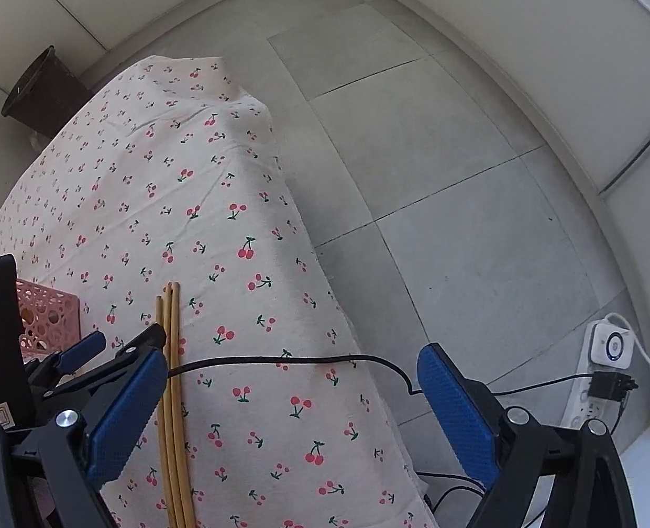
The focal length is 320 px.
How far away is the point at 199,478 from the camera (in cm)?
20.0

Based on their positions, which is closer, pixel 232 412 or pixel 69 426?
pixel 69 426

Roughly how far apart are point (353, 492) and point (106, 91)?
578 millimetres

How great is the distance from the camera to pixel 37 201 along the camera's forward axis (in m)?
0.331

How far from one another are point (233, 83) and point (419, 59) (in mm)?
433

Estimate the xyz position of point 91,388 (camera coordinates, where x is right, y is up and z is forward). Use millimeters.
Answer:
(-116, -64, 123)

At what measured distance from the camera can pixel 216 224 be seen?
25.2 cm

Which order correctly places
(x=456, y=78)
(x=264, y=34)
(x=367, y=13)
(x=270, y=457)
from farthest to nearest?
1. (x=264, y=34)
2. (x=367, y=13)
3. (x=456, y=78)
4. (x=270, y=457)

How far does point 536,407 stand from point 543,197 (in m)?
0.341

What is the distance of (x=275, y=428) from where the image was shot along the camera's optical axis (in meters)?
0.201

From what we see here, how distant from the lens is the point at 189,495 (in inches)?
7.68

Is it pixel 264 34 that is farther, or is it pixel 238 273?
pixel 264 34

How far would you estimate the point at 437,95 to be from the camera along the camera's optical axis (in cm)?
54.9

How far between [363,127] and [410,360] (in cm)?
41.3

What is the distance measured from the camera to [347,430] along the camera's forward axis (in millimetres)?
194

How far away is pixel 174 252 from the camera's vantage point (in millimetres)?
256

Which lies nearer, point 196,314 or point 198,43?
point 196,314

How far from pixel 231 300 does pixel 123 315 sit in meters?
0.117

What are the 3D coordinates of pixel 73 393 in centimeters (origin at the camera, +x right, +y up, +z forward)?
(-12.3, -6.6, 11.5)

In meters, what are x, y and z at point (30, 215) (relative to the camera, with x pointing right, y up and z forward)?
(-0.439, 0.074, 0.329)

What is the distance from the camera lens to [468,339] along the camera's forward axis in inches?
17.16

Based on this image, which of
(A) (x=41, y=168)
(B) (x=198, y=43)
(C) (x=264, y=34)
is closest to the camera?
(A) (x=41, y=168)

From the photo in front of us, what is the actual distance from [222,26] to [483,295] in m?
1.018
